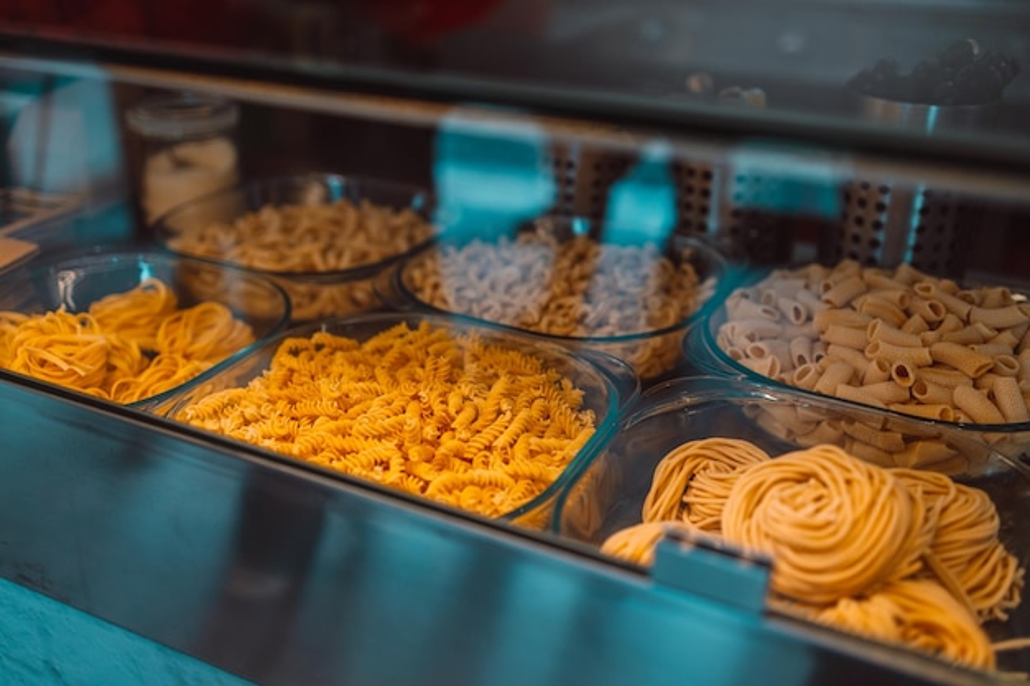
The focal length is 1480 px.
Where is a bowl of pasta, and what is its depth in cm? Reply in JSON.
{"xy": [420, 408], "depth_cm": 85.8}
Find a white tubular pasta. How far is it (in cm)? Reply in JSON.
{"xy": [925, 410], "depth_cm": 84.3}
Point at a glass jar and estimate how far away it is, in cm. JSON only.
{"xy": [183, 148], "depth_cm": 116.4}
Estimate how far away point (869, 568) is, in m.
0.70
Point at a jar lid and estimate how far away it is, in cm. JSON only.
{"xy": [181, 115], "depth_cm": 115.2}
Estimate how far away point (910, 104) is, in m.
0.90
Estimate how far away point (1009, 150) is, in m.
0.62
